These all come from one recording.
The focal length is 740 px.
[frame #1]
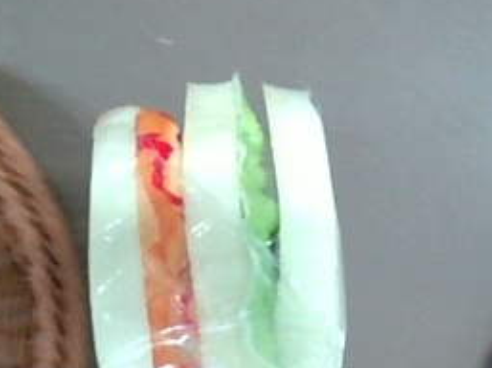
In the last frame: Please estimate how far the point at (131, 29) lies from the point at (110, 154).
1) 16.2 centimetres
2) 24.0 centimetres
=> 2)
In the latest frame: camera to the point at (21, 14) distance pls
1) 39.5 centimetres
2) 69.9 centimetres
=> 1)
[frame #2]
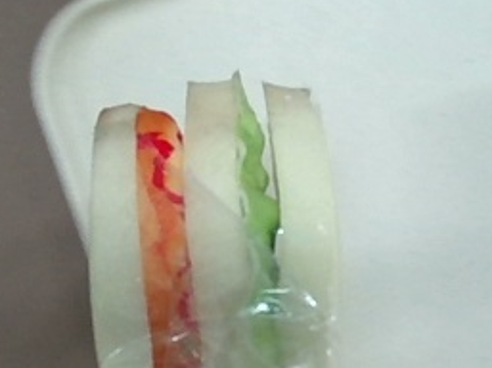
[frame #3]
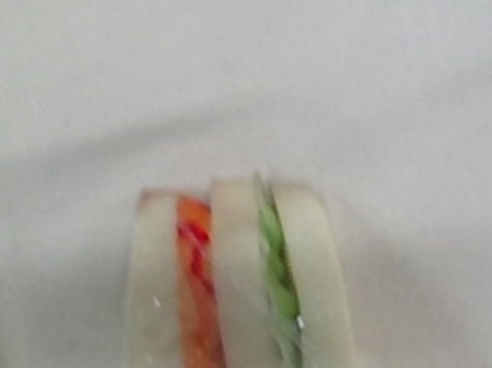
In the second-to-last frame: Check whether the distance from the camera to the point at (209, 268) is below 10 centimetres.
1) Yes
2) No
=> 2)
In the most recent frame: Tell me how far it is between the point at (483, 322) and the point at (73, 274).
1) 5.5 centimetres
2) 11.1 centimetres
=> 2)
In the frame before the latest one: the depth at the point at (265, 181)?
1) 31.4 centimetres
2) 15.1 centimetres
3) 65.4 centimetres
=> 2)
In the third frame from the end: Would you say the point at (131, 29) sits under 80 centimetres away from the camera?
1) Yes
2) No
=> 1)
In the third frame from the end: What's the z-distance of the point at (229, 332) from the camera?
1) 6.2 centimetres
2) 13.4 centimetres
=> 2)
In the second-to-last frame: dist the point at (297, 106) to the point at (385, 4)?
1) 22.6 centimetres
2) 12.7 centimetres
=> 2)
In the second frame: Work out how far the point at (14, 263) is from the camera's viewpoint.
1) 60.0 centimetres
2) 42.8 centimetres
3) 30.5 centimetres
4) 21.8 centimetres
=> 3)
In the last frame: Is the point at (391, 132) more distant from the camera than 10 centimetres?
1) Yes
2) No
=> 1)
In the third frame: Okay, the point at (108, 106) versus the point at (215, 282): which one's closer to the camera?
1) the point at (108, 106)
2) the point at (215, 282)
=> 2)
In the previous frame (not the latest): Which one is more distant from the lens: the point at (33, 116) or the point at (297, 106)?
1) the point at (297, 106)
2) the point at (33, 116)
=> 2)
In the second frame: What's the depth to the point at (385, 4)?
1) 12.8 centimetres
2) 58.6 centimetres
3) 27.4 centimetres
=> 3)
